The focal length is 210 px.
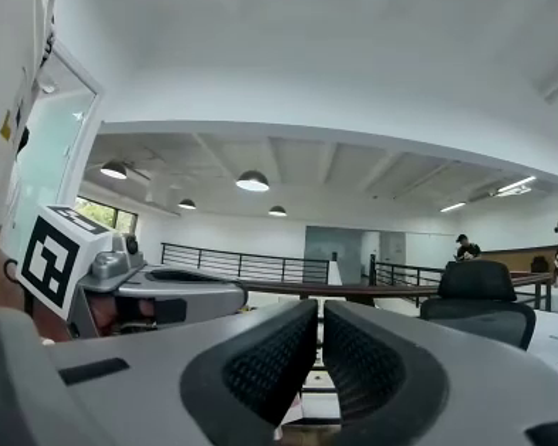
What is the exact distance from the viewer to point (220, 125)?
5.491ft

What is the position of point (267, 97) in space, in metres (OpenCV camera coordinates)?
(-0.123, -1.024, 1.614)

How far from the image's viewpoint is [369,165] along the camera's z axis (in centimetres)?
510.8

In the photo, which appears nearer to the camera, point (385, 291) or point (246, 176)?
point (385, 291)

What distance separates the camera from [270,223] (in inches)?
298.94

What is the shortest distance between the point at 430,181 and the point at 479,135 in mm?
4373

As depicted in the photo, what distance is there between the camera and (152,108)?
5.660 ft

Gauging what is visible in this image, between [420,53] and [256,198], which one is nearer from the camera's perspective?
[420,53]

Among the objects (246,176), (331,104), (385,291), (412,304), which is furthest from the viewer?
(412,304)

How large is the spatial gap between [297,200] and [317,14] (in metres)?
5.885

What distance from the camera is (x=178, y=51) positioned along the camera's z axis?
71.59 inches

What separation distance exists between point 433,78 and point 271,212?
17.617ft

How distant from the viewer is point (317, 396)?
1357 millimetres

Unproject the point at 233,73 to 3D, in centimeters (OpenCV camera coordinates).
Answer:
(-45.7, -132.3, 169.2)

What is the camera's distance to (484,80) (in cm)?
145.5

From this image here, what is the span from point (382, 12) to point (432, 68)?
0.891 metres

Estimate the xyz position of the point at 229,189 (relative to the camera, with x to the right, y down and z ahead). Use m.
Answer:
(-1.745, -1.140, 7.525)

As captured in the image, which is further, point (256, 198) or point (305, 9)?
point (256, 198)

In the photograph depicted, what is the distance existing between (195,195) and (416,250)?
8.123 m

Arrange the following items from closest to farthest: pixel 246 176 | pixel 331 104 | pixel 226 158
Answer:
1. pixel 331 104
2. pixel 246 176
3. pixel 226 158

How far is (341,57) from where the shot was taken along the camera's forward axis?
5.304 ft

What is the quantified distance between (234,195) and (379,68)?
21.159 feet

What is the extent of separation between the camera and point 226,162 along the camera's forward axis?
5.893 m
